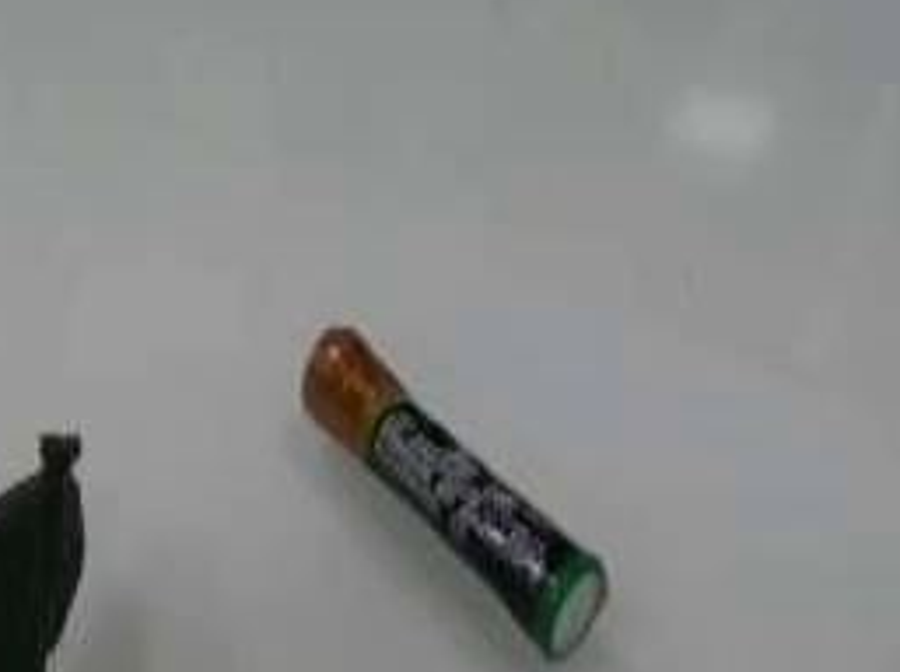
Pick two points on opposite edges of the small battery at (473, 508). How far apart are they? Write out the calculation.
Real size ≈ 4.4 cm
Edges: (314, 348), (591, 626)
Size in pixels = √((591 − 314)² + (626 − 348)²) = 392 px
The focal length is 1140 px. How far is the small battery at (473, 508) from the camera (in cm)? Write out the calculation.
Depth = focal length × real size / size in pixels = 1140 × 4.4 / 392 = 12.8 cm
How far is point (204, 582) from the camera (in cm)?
12.8
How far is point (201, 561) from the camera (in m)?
0.130
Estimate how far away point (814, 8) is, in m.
0.223
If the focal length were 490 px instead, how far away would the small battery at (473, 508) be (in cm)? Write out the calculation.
Depth = focal length × real size / size in pixels = 490 × 4.4 / 392 = 5.5 cm
